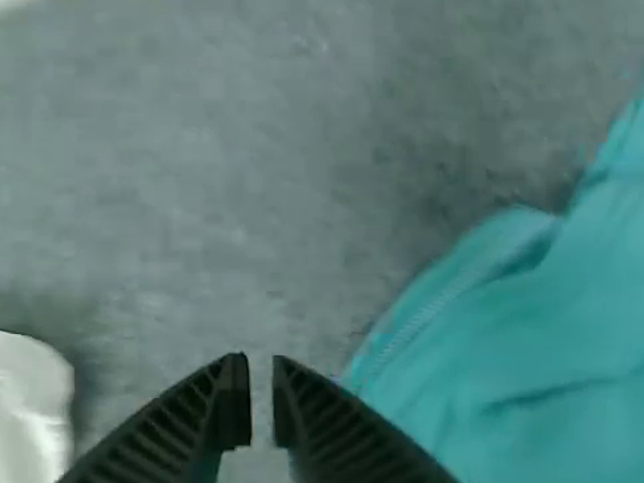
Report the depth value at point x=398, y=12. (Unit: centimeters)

31.0

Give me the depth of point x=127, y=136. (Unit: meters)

0.305

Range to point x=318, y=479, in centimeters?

9.3

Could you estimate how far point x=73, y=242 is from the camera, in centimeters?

29.2

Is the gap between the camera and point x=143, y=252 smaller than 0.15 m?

no

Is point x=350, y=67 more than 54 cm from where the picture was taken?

no

